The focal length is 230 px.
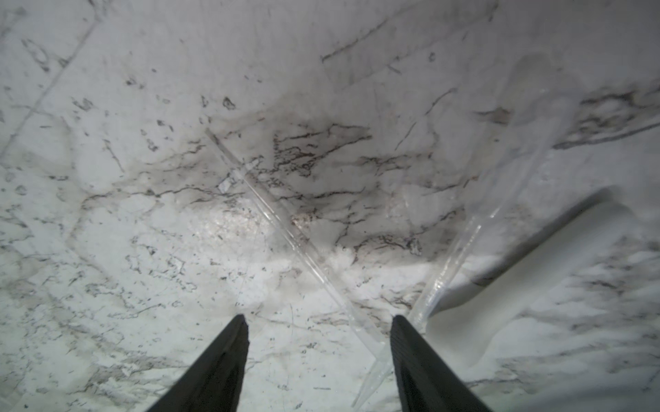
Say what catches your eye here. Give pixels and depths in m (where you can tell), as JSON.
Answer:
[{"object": "clear dropper", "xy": [500, 199]}, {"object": "thin clear rod", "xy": [272, 214]}, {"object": "short white pestle", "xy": [535, 271], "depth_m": 0.103}]

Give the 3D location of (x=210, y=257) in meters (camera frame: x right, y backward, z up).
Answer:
(-0.056, -0.118, -0.029)

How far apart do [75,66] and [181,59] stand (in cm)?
4.0

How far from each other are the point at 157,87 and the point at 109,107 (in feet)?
0.074

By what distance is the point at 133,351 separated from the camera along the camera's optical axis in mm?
150

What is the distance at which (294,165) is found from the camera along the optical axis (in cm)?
9.7

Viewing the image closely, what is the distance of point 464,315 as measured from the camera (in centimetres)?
11.4

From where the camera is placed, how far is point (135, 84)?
0.285ft

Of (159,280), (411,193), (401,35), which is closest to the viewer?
(401,35)

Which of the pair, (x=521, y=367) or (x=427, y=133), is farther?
(x=521, y=367)

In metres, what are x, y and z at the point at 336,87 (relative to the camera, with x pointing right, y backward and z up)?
(0.006, -0.085, 0.038)

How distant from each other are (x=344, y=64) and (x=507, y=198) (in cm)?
8.6

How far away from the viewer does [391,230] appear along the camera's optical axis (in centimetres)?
10.7

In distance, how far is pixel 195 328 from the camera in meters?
0.139

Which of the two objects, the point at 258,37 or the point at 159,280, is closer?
the point at 258,37

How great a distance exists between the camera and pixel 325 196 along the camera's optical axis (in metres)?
0.102

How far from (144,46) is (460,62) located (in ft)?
0.364

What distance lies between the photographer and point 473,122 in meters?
0.087
